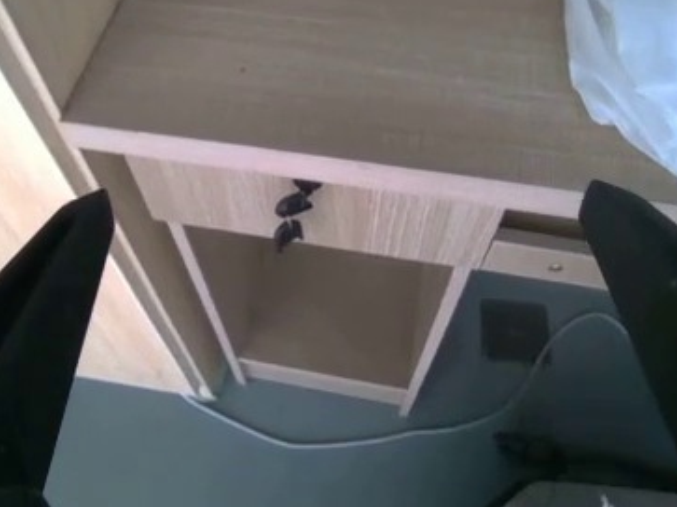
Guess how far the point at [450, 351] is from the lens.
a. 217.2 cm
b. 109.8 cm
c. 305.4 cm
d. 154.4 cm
b
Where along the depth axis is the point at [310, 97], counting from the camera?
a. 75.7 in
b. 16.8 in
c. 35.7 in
b
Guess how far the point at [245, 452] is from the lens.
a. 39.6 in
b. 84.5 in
a
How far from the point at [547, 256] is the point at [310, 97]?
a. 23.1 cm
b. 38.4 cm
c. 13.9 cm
a
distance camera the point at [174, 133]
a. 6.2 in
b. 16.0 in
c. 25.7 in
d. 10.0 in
b
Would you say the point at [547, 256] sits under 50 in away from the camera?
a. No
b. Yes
b
